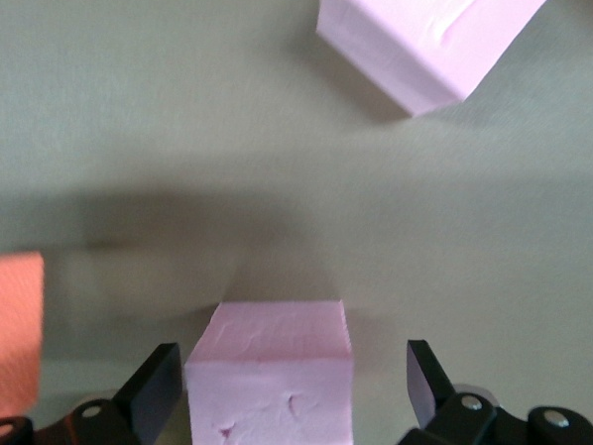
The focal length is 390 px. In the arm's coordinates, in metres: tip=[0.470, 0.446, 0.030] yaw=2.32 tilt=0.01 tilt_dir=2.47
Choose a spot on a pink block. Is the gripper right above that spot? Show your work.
Pink block: at (270, 365)
Where the gripper would land: (294, 348)
Gap right in the image ≈ -0.007 m
Gap up in the image ≈ 0.007 m (measured in the arm's xy plane; from this camera angle, the point appears below the landing spot)
Image right, in the arm's axes = (cos(yaw), sin(yaw)) = (cos(2.32), sin(2.32)) = (-0.681, 0.732)
Image up, in the arm's axes = (-sin(yaw), cos(yaw)) = (-0.732, -0.681)
Move = gap right · image right + gap up · image up = -0.007 · (-0.681, 0.732) + 0.007 · (-0.732, -0.681) = (0.000, -0.010) m
Goal = tip + move = (0.470, 0.446) + (0.000, -0.010) = (0.470, 0.436) m
Distance to move = √(0.000² + (-0.010)²) = 0.010 m
Lined up (within 0.02 m)? 0.010 < 0.02, so yes
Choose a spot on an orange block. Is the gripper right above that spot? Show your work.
Orange block: at (23, 269)
Where the gripper would land: (294, 348)
Gap right in the image ≈ -0.117 m
Gap up in the image ≈ 0.035 m
Image right, in the arm's axes = (cos(yaw), sin(yaw)) = (cos(2.32), sin(2.32)) = (-0.681, 0.732)
Image up, in the arm's axes = (-sin(yaw), cos(yaw)) = (-0.732, -0.681)
Move = gap right · image right + gap up · image up = -0.117 · (-0.681, 0.732) + 0.035 · (-0.732, -0.681) = (0.054, -0.109) m
Goal = tip + move = (0.470, 0.446) + (0.054, -0.109) = (0.524, 0.337) m
Distance to move = √(0.054² + (-0.109)²) = 0.122 m
Lined up (within 0.02 m)? 0.122 ≥ 0.02, so no
